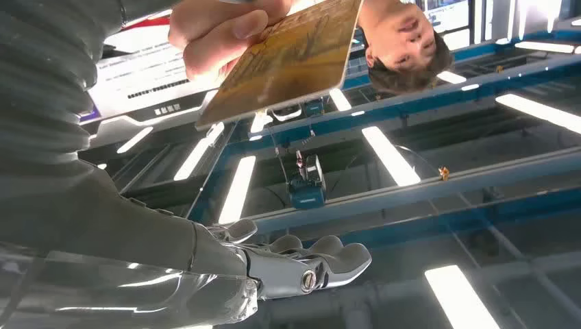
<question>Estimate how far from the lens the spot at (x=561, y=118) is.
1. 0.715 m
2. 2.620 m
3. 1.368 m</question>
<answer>2</answer>
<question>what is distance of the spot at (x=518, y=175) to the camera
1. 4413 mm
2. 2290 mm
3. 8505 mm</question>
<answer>2</answer>
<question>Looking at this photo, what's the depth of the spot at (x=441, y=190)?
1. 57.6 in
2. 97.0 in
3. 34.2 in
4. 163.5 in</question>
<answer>2</answer>
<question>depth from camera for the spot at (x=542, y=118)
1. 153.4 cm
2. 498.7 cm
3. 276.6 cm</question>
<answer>3</answer>
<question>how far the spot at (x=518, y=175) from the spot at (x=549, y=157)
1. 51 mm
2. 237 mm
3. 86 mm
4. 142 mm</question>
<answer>2</answer>
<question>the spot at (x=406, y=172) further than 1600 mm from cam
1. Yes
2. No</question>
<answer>1</answer>
